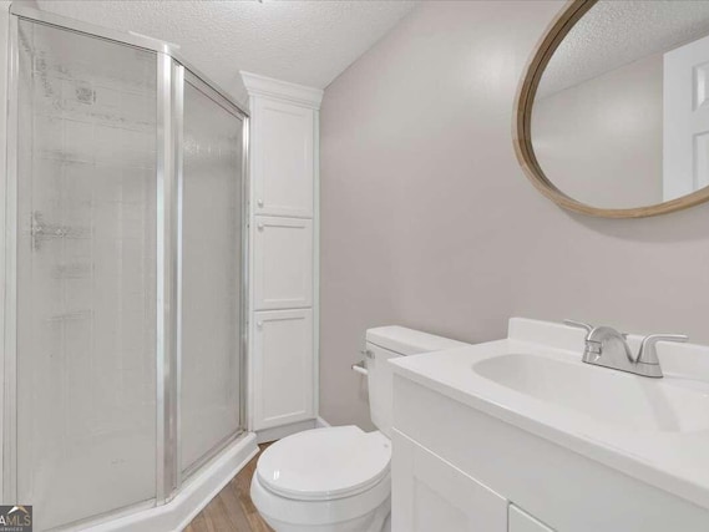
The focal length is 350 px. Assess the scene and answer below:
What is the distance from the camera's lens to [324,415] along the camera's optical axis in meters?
2.07

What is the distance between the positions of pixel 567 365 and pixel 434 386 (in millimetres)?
357

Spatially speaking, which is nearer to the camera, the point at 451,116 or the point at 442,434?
the point at 442,434

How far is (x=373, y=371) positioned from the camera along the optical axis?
135cm

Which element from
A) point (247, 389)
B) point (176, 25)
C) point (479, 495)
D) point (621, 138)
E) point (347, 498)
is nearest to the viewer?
point (479, 495)

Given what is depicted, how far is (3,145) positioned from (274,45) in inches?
46.0

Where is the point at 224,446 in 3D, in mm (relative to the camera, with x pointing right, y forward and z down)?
(-672, 1793, 935)

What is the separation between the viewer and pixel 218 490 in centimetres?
159

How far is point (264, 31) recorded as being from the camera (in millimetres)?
1582

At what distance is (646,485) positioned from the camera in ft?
1.31

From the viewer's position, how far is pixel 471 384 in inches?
25.1

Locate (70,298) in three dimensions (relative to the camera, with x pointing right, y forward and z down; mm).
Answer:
(-1157, 1403, 131)

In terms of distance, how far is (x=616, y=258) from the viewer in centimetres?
82

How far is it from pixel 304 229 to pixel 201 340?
33.7 inches

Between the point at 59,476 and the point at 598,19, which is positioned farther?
the point at 59,476

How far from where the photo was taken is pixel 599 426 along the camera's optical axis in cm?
48

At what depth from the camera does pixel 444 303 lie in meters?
1.28

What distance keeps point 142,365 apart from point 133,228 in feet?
1.91

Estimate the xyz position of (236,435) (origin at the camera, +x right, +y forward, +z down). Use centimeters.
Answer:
(-65, 191, 93)

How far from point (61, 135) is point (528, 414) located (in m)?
1.80

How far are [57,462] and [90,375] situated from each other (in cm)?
33

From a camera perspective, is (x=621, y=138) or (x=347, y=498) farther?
(x=347, y=498)

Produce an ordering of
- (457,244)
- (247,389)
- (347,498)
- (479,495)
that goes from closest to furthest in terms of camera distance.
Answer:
(479,495)
(347,498)
(457,244)
(247,389)
